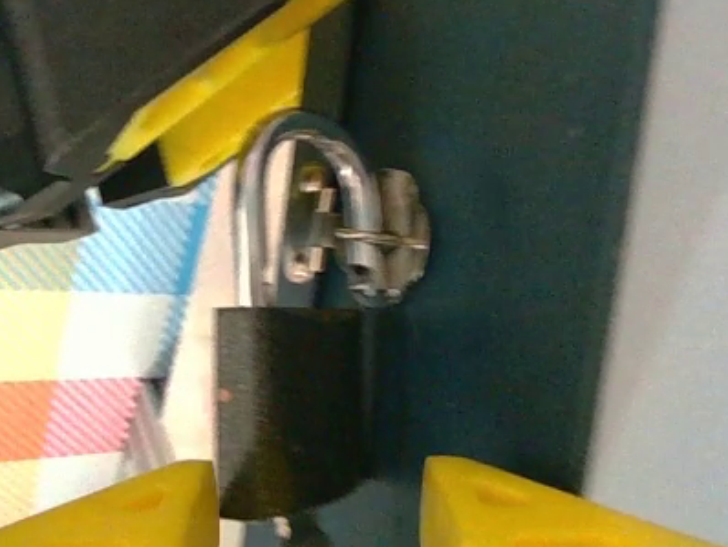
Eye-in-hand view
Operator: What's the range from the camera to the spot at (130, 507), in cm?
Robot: about 7.7 cm
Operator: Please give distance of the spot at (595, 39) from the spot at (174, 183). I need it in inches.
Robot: about 3.7 in
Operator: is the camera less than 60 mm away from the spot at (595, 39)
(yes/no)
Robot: no
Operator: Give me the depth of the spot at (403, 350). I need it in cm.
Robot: about 11.7 cm
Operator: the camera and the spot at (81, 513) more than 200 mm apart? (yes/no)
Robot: no
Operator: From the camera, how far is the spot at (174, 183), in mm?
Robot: about 153 mm
